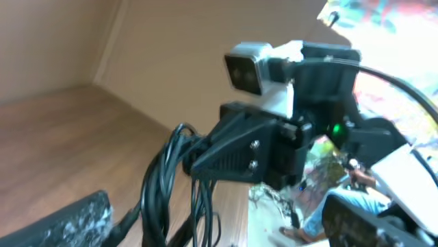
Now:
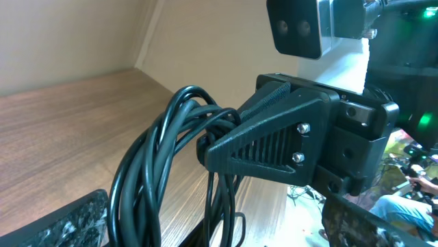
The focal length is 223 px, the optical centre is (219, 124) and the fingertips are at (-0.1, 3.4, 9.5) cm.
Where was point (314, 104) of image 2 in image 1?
[261, 128]
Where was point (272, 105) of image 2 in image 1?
[233, 129]
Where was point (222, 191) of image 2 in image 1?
[202, 193]
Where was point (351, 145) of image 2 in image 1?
[286, 153]
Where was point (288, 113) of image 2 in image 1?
[245, 135]
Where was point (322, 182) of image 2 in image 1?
[270, 179]
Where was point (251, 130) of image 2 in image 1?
[221, 148]
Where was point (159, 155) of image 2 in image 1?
[167, 170]
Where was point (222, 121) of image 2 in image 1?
[202, 144]
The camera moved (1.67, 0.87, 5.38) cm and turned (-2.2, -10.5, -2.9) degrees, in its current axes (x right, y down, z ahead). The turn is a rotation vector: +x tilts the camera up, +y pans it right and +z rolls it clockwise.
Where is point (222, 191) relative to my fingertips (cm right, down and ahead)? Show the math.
In image 1: (202, 193)
Lens distortion: small
Without the rotation = (202, 193) rotated by (2.2, 10.5, 2.9) degrees = (240, 184)
Shift in x = 240 − 222 = 18 px
Pixels from centre = 240 − 219 = 21 px
Depth = (focal length × move right − pixels from centre × move ahead) ÷ shift = (223 × 1.67 − 21 × 5.38) ÷ 18 = (372.41 − 112.98) ÷ 18 = 259.43 ÷ 18 = 14.4 cm
Right of the camera = (x − centre x) × depth ÷ focal length = (222 − 219) × 14.4 ÷ 223 = 0.2 cm
Down from the camera = (y − centre y) × depth ÷ focal length = (191 − 124) × 14.4 ÷ 223 = 4.3 cm
Offset = (right, down, depth) − fingertips = (0.2, 4.3, 14.4) − (-0.1, 3.4, 9.5) = (0.3, 0.9, 4.9) cm
Between the fingers? no
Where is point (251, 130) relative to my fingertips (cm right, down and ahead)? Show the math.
In image 1: (221, 148)
Lens distortion: small, but the point shifts too little to triangulate reliably
Estimated depth ≈ 13.0 cm
Right of the camera = (x − centre x) × depth ÷ focal length = (251 − 219) × 13.0 ÷ 223 = 1.9 cm
Down from the camera = (y − centre y) × depth ÷ focal length = (130 − 124) × 13.0 ÷ 223 = 0.3 cm
Offset = (right, down, depth) − fingertips = (1.9, 0.3, 13.0) − (-0.1, 3.4, 9.5) = (2.0, -3.1, 3.5) cm
Between the fingers? no
